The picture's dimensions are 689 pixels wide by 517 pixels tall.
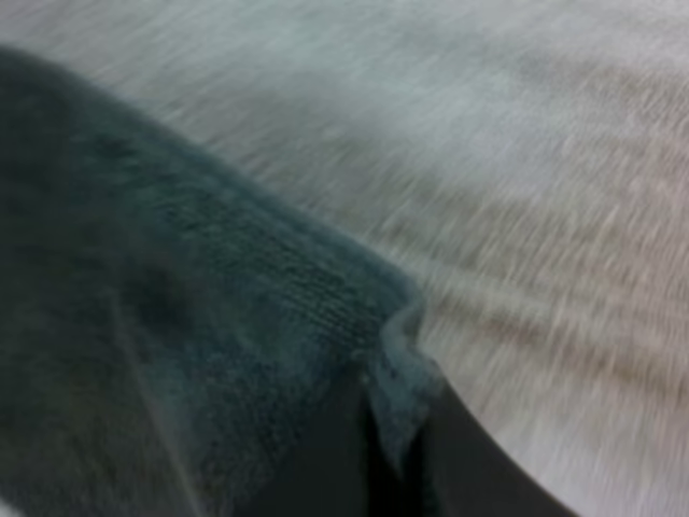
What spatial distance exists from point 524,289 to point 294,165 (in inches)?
4.76

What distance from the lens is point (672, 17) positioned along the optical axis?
287mm

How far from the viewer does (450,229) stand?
296 millimetres

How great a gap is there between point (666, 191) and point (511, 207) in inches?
2.51

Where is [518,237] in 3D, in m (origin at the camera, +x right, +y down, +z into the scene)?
(0.073, -0.014, 0.290)

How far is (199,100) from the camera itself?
32.5cm

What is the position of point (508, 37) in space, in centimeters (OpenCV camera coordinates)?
(7.1, -10.5, 29.9)

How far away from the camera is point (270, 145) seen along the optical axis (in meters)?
0.316

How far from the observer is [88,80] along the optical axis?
13.23 inches

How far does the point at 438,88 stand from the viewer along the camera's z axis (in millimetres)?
302

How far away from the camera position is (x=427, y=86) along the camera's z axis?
304 mm

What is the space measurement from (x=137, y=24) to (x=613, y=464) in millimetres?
305

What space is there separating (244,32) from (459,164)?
4.91 inches

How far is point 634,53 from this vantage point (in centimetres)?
28.9

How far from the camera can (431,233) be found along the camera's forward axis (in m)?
0.297

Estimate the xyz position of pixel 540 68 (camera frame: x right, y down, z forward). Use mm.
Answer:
(84, -89, 294)

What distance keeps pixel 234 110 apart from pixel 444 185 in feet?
0.359
